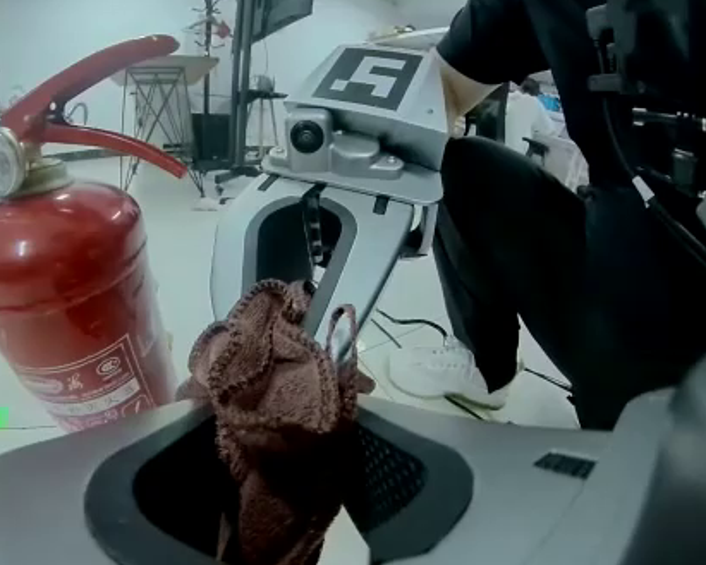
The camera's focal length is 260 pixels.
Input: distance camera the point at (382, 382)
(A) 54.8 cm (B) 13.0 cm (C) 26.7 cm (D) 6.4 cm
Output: (A)
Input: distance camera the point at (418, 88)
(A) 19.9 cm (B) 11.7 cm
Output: (B)
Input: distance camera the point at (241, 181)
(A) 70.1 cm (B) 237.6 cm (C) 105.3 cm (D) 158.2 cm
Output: (D)
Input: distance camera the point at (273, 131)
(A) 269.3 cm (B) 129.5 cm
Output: (A)
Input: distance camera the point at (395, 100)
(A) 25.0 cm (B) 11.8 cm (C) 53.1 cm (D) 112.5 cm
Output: (B)
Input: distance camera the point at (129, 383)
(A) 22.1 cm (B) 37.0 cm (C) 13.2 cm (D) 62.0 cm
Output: (C)
